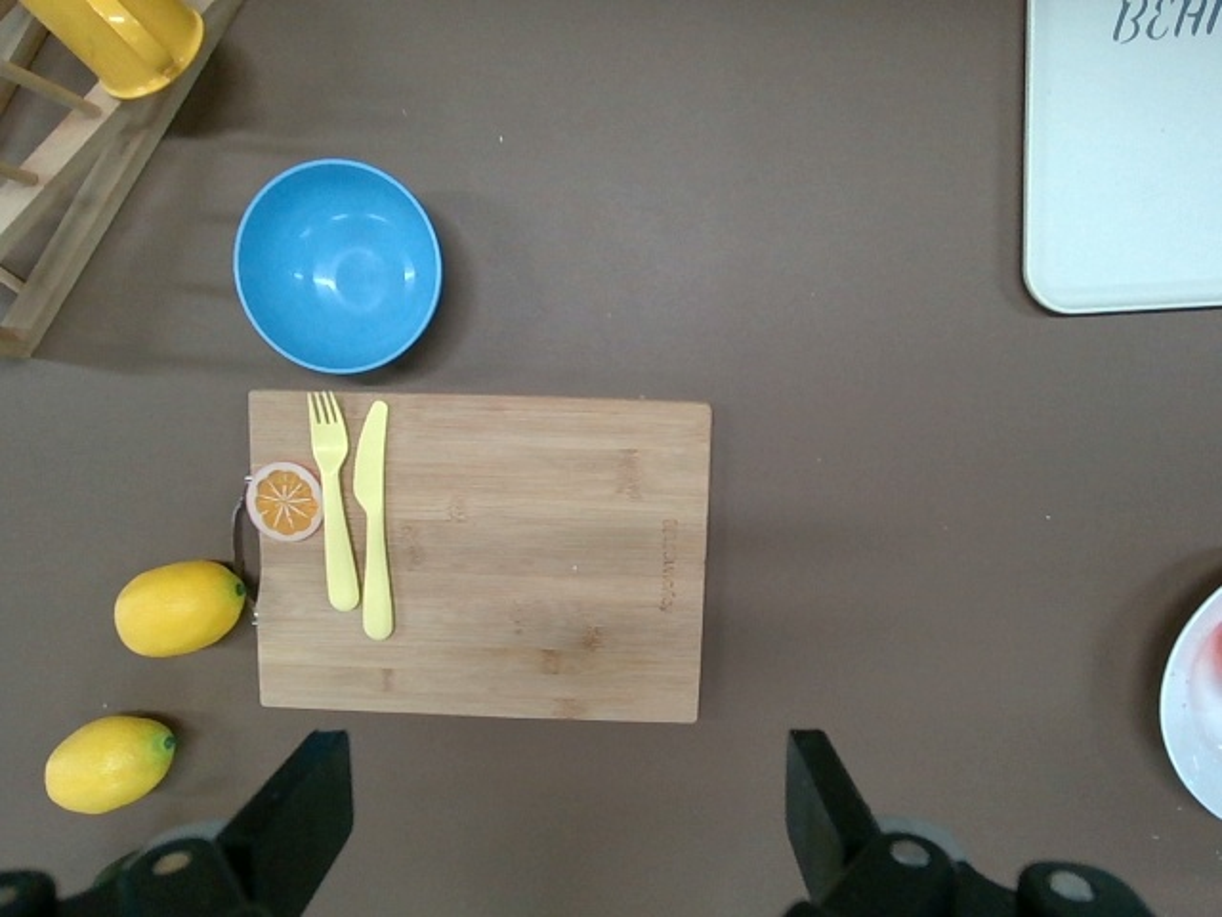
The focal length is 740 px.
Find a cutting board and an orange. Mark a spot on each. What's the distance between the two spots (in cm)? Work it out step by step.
Cutting board: at (548, 516), depth ≈ 53.0 cm
Orange: at (281, 495), depth ≈ 52.9 cm
Offset across the image ≈ 19.2 cm
Depth offset = 53.0 − 52.9 = 0.1 cm
Total distance = √(offset across the image² + depth offset²) = √(19.2² + 0.1²) = 19.2 cm
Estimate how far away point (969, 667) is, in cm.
55.1
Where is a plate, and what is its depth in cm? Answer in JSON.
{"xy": [1190, 707], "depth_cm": 54.1}
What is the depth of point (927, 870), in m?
0.100
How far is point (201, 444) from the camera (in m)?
0.541
